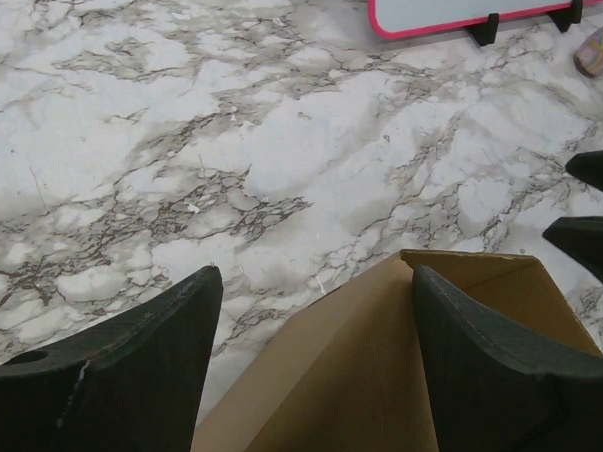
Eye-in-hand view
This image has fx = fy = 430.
After a quarter turn to the right, which edge would the whiteboard at pixel 418,5 be closer to, the bottom or top?
bottom
Would the centre of the photo get closer to the whiteboard at pixel 418,5 if the whiteboard at pixel 418,5 were nudged slightly leftward?
yes
